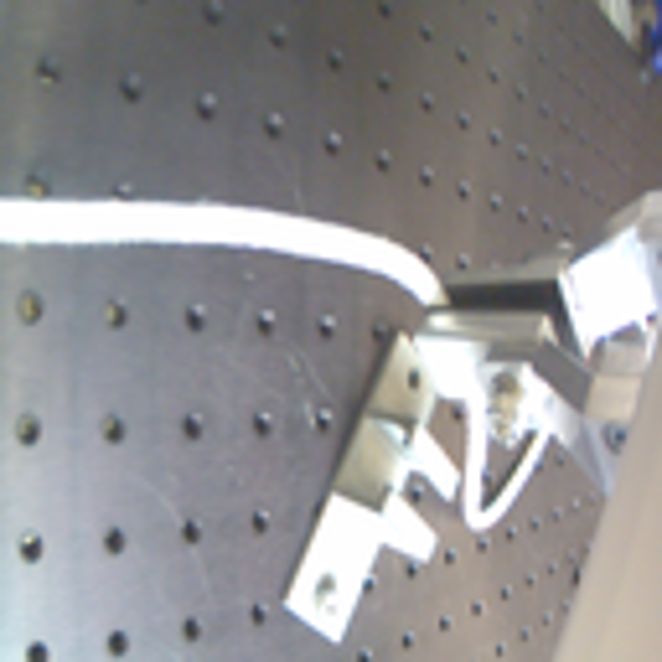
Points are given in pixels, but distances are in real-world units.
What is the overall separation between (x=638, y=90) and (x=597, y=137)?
103 millimetres

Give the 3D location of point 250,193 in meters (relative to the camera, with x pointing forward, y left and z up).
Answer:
(0.167, 0.024, 0.032)

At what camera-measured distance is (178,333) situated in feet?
0.50

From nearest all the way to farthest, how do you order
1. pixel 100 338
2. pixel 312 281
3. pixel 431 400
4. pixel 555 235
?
1. pixel 100 338
2. pixel 312 281
3. pixel 431 400
4. pixel 555 235

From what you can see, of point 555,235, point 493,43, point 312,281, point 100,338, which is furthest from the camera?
point 555,235

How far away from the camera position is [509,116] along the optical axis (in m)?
0.25

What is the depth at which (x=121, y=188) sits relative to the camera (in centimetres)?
14.2

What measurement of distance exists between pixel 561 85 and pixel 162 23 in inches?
9.35

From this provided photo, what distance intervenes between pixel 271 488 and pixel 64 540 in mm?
66

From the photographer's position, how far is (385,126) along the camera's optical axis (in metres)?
0.20

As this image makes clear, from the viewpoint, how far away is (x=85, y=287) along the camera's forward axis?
5.35 inches

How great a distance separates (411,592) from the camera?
21.1 cm

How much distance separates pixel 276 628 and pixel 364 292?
94mm

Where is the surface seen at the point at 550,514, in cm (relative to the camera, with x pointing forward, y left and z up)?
(27.8, -12.5, -7.7)

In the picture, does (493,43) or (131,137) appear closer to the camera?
(131,137)

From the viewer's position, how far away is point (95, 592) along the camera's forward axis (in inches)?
5.35

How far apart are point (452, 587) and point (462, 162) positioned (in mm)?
141

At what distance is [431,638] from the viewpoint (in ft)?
0.72

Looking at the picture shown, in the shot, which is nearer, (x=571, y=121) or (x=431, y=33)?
(x=431, y=33)

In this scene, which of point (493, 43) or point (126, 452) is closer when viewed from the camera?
point (126, 452)

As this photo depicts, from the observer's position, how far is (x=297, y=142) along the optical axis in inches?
6.98

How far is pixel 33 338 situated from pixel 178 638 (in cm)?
7.8

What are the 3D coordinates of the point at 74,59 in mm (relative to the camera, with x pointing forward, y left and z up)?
(132, 69, 56)
